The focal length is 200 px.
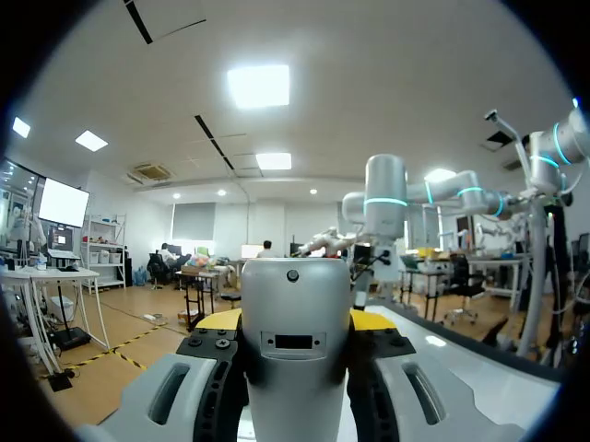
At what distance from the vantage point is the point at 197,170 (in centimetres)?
353.4

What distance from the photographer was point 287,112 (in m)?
2.099

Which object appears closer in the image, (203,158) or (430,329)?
(430,329)

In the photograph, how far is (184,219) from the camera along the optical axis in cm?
480.0

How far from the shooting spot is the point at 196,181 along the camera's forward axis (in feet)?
12.982

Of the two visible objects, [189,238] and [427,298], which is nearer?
[427,298]

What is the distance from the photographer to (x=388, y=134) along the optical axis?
2.455 metres

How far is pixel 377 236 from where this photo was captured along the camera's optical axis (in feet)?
1.282

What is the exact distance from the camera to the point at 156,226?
4.511m

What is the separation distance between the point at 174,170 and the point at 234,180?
137.4cm

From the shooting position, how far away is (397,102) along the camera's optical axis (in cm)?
173.3

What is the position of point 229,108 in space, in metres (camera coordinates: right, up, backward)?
(-0.838, 1.422, -1.889)

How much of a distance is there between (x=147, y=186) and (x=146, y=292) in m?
2.579

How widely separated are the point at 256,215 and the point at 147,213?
319.5 centimetres

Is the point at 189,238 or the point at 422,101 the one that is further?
the point at 189,238

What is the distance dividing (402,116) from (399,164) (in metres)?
2.333

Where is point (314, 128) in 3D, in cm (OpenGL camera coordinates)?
(20.7, 137.5, -244.3)
